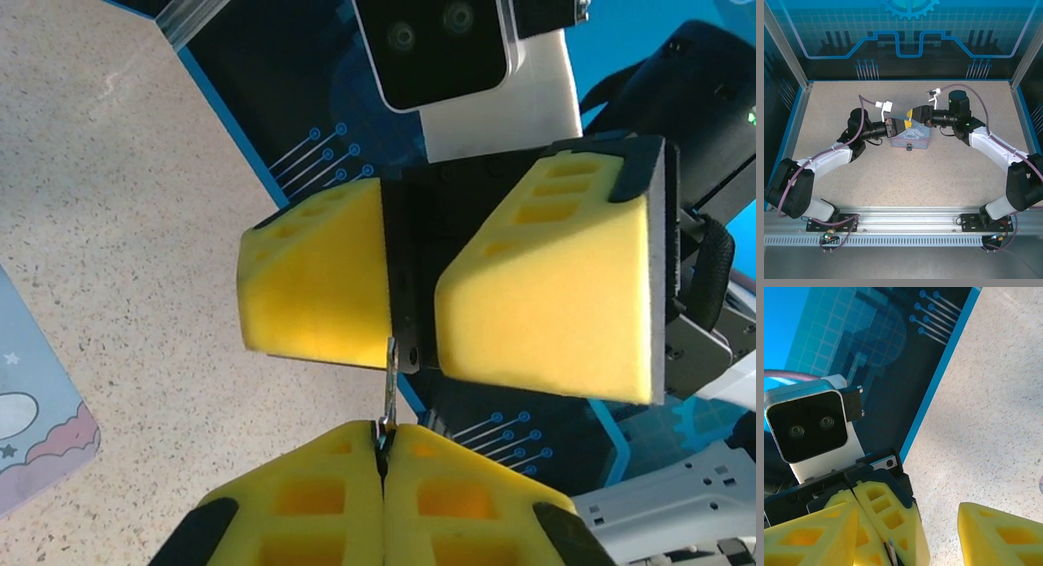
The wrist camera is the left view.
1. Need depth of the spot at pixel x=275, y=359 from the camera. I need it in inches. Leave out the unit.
19.3
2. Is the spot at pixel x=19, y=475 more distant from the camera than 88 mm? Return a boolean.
true
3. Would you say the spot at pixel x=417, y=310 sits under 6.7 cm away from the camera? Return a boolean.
false
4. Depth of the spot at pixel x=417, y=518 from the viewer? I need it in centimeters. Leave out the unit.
5.9
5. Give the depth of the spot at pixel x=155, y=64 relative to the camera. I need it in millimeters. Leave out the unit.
594
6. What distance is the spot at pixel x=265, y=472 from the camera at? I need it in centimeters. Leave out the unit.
7.0
